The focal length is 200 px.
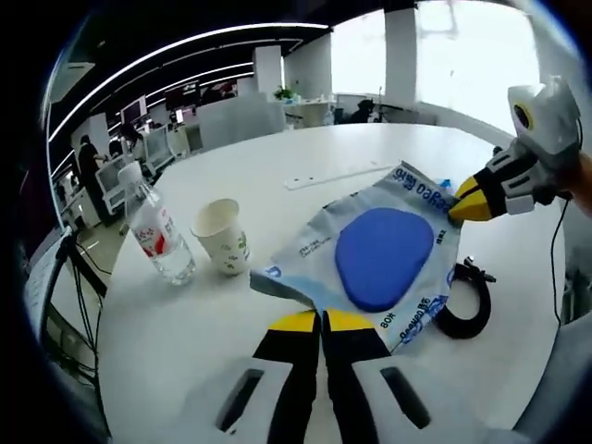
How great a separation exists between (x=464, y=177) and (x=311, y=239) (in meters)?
0.586

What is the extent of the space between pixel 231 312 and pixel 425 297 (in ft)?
0.670

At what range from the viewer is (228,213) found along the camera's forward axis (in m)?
0.234

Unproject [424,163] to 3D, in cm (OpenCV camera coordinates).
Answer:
(34.6, -20.6, 53.0)

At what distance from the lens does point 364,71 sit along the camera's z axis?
263.4 centimetres

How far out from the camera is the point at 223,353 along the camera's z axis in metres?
0.161

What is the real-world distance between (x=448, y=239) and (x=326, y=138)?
0.697 meters

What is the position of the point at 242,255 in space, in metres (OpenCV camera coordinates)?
(-0.092, 0.035, 0.236)

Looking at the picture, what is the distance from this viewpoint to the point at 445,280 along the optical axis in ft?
0.443

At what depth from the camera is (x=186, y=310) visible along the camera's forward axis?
0.198 m

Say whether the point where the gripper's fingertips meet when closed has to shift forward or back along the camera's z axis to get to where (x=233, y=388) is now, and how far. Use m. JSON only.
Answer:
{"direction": "back", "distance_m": 0.081}

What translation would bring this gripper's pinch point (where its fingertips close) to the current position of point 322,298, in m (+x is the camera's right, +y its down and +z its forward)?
(0.008, -0.001, 0.007)

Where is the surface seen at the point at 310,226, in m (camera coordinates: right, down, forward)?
(-0.004, -0.002, 0.170)

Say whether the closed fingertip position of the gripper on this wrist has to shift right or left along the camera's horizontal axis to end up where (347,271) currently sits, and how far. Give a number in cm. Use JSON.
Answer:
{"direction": "right", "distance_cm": 2.7}

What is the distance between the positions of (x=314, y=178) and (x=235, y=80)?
5756mm

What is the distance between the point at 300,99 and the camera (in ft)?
9.423

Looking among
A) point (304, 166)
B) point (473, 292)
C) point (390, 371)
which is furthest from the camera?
point (304, 166)

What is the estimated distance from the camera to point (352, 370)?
53 millimetres

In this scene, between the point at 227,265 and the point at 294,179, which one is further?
the point at 294,179

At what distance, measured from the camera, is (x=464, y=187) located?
16.2 cm

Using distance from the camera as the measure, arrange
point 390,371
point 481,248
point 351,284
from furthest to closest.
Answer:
point 481,248, point 351,284, point 390,371

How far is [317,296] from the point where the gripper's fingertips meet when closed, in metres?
0.009

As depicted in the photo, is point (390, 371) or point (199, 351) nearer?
point (390, 371)

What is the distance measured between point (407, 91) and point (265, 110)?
2292 millimetres

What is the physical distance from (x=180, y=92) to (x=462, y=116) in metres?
3.880

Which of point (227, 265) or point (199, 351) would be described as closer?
point (199, 351)

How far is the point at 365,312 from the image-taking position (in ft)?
0.422
